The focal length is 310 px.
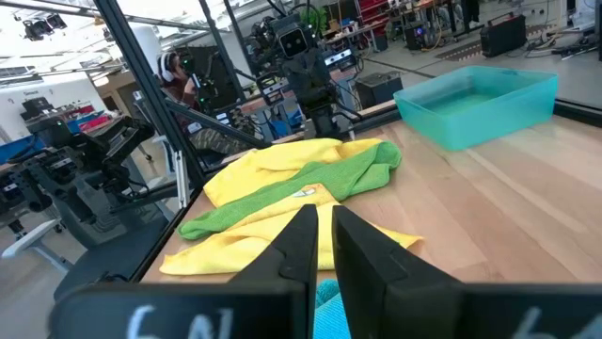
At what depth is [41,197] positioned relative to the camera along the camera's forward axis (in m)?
0.587

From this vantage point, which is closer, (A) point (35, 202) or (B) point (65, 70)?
(A) point (35, 202)

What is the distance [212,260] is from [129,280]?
176mm

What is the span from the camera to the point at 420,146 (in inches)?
22.13

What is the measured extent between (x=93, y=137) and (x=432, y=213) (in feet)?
2.737

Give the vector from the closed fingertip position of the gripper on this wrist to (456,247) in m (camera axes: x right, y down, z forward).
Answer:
(0.153, 0.063, 0.211)

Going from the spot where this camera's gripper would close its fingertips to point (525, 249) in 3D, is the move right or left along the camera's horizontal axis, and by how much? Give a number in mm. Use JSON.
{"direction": "right", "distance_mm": 203}

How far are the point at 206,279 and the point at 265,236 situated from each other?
0.101m

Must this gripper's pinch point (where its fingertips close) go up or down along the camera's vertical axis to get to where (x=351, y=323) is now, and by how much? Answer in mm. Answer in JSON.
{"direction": "down", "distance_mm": 24}

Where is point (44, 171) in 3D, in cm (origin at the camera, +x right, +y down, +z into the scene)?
(-49.5, 0.5, 58.3)

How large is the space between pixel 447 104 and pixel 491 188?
37.5cm

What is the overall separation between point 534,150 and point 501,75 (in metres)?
0.240

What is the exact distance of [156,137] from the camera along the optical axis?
32.05 inches

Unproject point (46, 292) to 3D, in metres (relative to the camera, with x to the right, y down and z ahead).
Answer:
(-2.127, 1.025, 2.523)

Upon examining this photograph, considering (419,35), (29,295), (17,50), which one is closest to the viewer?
(29,295)

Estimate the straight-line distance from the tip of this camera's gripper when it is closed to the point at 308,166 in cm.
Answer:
49.1

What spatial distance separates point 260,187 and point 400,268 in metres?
0.594

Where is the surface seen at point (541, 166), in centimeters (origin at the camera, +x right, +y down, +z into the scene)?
(30.7, -0.4, 38.7)

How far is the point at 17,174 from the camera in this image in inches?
21.98

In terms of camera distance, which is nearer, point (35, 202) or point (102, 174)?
point (35, 202)

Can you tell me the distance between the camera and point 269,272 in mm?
62

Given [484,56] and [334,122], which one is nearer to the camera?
[334,122]

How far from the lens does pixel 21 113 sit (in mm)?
3397

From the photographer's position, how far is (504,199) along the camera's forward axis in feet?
1.176

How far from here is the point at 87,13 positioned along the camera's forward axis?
3.766 metres

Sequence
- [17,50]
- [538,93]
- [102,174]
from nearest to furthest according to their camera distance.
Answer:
[538,93] → [102,174] → [17,50]

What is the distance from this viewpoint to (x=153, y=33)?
391.8 cm
